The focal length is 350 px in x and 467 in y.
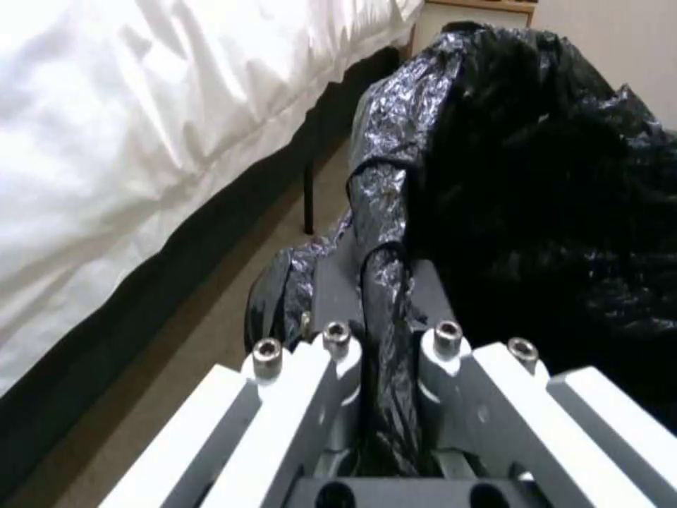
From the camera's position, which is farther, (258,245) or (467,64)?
(258,245)

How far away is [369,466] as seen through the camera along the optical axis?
93 mm

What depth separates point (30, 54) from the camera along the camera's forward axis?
8.75 inches

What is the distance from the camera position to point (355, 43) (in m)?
0.82

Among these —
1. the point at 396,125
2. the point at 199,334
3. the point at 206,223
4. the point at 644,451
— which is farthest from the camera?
the point at 199,334

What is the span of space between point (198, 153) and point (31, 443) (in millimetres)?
253

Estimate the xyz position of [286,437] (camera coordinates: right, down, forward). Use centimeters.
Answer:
(-1.0, 2.7, 6.7)

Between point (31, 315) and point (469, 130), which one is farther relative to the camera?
point (31, 315)

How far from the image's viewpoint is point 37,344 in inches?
9.89

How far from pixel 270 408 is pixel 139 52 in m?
0.31

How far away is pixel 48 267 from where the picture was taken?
0.24 meters

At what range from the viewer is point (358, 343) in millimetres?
94

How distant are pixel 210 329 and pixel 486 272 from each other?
0.66 meters

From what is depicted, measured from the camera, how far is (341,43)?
0.70 metres

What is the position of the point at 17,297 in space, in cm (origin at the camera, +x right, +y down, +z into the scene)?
(-21.5, 2.3, 23.0)

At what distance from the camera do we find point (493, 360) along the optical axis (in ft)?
0.26

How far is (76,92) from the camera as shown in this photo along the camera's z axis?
24.8cm

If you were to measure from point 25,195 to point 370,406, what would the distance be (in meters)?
0.26

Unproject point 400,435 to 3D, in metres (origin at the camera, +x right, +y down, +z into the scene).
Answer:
(0.016, 0.035, 0.087)

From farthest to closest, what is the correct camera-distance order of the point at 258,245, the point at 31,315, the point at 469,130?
the point at 258,245, the point at 31,315, the point at 469,130

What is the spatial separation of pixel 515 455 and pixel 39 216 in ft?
0.96

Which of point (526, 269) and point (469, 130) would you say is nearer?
point (469, 130)

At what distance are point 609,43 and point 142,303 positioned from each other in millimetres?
1772
